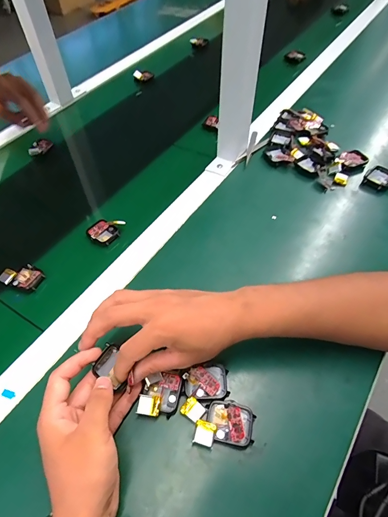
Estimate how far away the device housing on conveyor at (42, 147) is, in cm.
61.3
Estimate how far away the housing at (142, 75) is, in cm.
75.7
